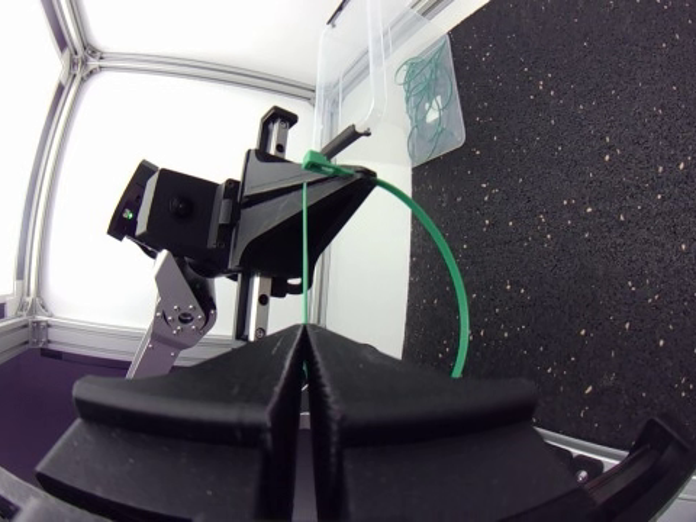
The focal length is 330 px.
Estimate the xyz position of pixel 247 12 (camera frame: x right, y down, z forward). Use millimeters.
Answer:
(-205, -546, 547)

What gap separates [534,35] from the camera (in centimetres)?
30.8

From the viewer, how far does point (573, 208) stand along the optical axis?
29.2cm

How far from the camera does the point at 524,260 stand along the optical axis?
0.351m

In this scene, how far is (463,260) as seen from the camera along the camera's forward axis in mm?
442

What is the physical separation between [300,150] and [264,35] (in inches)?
13.43

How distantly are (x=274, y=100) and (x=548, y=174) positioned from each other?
2.548ft

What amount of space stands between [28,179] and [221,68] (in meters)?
0.590

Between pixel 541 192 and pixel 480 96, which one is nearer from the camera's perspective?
pixel 541 192

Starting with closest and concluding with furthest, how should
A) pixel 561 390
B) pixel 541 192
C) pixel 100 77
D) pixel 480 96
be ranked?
pixel 561 390
pixel 541 192
pixel 480 96
pixel 100 77

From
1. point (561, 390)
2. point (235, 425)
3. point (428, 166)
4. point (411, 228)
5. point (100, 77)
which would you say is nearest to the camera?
point (235, 425)

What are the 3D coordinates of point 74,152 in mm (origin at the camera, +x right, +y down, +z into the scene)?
(-680, -269, 584)

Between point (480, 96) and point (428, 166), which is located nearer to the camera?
point (480, 96)

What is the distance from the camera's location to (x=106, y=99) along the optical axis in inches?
24.42

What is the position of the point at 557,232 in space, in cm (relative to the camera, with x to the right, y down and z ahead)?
(23.3, -2.7, 31.0)

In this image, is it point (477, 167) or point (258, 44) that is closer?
point (477, 167)

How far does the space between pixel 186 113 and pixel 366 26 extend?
1.726ft

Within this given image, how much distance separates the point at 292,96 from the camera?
0.865 meters

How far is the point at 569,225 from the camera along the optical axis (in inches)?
11.70

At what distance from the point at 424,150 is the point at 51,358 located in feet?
6.638

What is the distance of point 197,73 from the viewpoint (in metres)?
0.713

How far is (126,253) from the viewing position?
2.162ft

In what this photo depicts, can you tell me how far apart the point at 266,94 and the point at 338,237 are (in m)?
0.461
